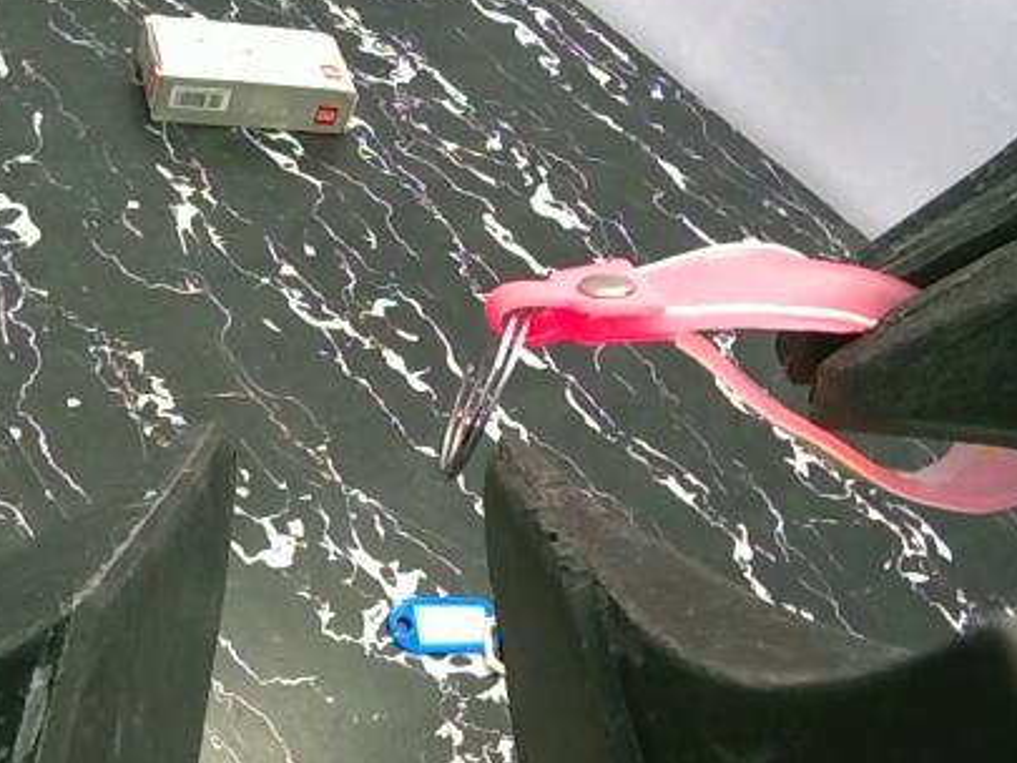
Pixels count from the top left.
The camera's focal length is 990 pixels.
If the white rectangular box seen at 214,74 were picked up and set down at the pink strap seen at 739,287, which way would it have moved across the image: left or right? Right.
If the gripper picked up the pink strap seen at 739,287, would it bring it closer to the camera or farther from the camera to place it at the white rectangular box seen at 214,74? Farther.
Which vertical direction in the frame gets the white rectangular box seen at 214,74 over to the pink strap seen at 739,287? Down.
